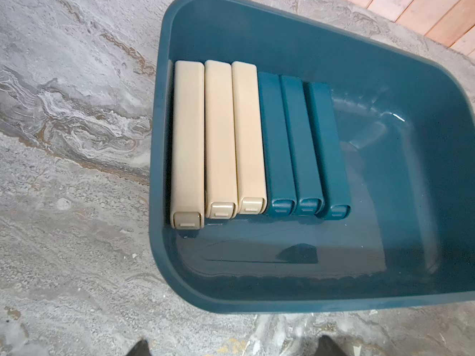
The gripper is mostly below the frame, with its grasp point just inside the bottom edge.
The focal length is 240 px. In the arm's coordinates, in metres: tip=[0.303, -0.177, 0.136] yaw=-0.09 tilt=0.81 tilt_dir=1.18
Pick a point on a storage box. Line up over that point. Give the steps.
Storage box: at (455, 177)
Spot straight below the gripper: (192, 314)
Gap right in the image ≈ 0.289 m
Gap up in the image ≈ 0.133 m
Image right, in the arm's axes = (cos(yaw), sin(yaw)) = (cos(-0.09), sin(-0.09)) = (0.996, -0.090)
Image up, in the arm's axes = (-sin(yaw), cos(yaw)) = (0.090, 0.996)
Move = gap right · image right + gap up · image up = 0.289 · (0.996, -0.090) + 0.133 · (0.090, 0.996) = (0.300, 0.106) m
Goal = tip + move = (0.303, -0.177) + (0.300, 0.106) = (0.603, -0.071) m
Distance to move = √(0.300² + 0.106²) = 0.318 m
Lined up already (within 0.02 m)? 0.318 ≥ 0.02, so no
